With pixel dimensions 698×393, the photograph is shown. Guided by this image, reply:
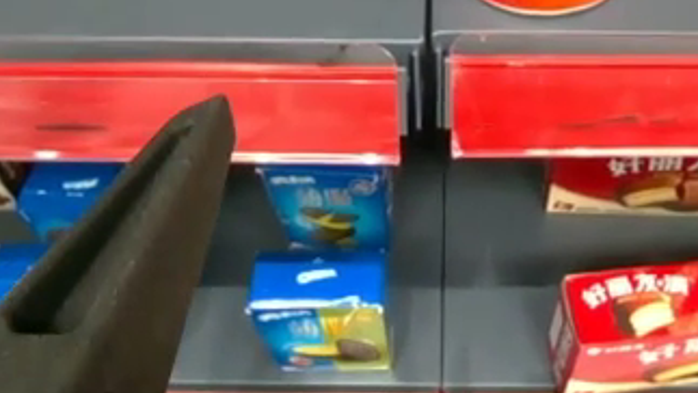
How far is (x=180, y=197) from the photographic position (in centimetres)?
10.3

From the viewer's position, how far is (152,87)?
0.266 metres

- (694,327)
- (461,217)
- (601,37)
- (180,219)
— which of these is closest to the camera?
(180,219)

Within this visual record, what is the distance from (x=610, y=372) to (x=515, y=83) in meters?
0.342

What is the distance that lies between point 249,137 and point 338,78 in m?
0.042

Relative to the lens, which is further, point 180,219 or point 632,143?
point 632,143

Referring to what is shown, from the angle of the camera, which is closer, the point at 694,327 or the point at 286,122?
the point at 286,122

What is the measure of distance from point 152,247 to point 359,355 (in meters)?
0.470

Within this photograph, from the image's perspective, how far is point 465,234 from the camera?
63.4cm

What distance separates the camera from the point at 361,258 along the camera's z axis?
1.636 feet

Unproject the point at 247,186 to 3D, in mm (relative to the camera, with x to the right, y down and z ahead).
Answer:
(-92, -10, 685)

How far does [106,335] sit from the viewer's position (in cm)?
8.3

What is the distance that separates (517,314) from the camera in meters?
0.587

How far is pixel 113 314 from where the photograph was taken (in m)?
0.085

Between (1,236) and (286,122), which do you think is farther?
(1,236)

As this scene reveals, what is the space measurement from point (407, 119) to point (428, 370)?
357 millimetres

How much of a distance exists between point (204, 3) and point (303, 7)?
3.9 centimetres

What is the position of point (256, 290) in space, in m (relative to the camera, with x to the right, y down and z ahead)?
(-0.061, 0.063, 0.502)

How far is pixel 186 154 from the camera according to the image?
107mm

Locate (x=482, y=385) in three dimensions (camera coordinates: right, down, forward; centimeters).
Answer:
(10.7, 15.0, 56.2)

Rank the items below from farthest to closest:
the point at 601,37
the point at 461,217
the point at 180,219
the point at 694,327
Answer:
the point at 461,217 > the point at 694,327 > the point at 601,37 > the point at 180,219

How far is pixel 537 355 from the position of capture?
56.6 centimetres

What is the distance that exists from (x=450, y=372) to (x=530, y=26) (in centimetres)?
38.9
